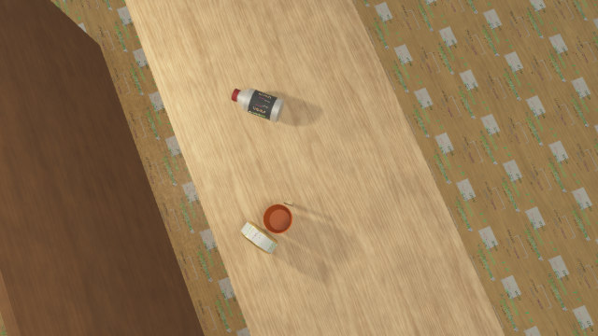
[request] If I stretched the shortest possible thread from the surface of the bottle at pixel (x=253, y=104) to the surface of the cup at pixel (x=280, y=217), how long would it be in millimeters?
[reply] 199
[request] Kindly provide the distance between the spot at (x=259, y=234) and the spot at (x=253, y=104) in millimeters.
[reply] 302
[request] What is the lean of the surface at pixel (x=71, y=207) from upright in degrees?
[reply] 0
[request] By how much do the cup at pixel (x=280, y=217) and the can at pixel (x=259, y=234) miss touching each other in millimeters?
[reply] 8
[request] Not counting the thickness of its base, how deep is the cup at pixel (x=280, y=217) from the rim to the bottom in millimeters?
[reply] 71
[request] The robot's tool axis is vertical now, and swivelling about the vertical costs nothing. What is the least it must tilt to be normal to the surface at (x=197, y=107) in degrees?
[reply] 0
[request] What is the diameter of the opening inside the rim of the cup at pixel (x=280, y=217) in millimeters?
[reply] 63
